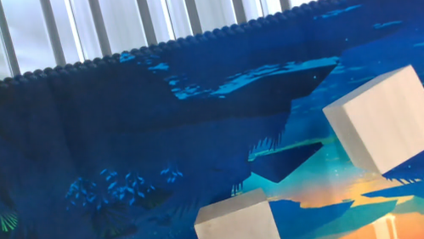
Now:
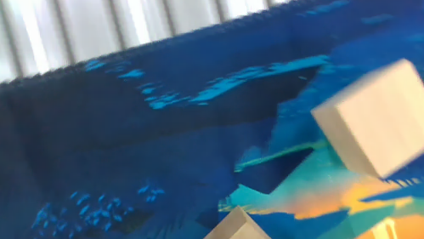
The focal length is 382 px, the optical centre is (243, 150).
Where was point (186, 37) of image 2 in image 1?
[208, 35]
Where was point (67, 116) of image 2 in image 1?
[101, 101]
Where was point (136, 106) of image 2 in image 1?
[162, 96]
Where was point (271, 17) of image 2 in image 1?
[286, 19]
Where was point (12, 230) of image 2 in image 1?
[47, 200]
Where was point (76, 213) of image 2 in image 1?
[104, 188]
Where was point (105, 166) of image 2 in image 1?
[132, 148]
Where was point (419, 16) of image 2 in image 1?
out of view
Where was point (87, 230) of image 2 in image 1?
[114, 203]
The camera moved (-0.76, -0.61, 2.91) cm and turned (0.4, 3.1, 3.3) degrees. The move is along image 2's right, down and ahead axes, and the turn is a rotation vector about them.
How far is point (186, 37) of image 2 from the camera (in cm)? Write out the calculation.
In image 1: (208, 35)
Lens distortion: small
Without the rotation = (208, 35) rotated by (-0.4, -3.1, -3.3) degrees = (181, 40)
Parallax in x = 181 - 186 = -5 px, too small to triangulate
Depth ≈ 30.4 cm
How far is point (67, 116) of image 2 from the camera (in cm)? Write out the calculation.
In image 1: (101, 101)
Lens distortion: small
Without the rotation = (101, 101) rotated by (-0.4, -3.1, -3.3) degrees = (75, 112)
Parallax in x = 75 - 67 = 8 px, too small to triangulate
Depth ≈ 29.9 cm
